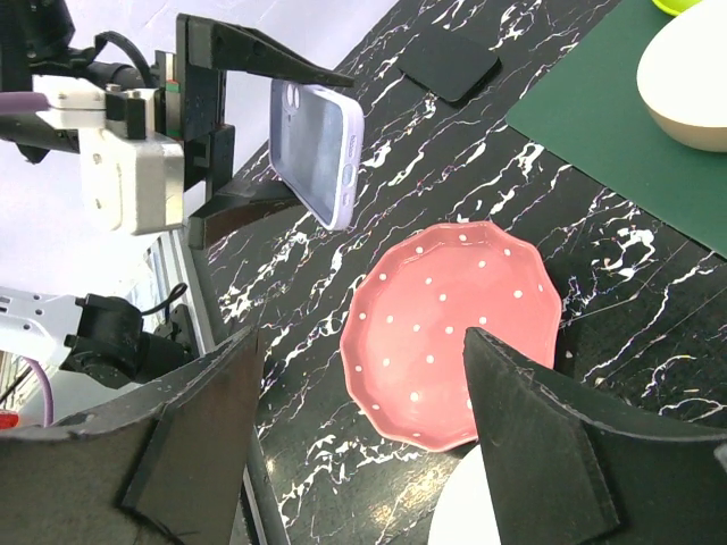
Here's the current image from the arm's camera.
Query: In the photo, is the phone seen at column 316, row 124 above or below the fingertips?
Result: Above
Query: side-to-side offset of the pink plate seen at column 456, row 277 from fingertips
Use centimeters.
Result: Right 8.0 centimeters
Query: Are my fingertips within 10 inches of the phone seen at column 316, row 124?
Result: Yes
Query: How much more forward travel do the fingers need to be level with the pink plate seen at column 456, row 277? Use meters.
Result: 0.171 meters
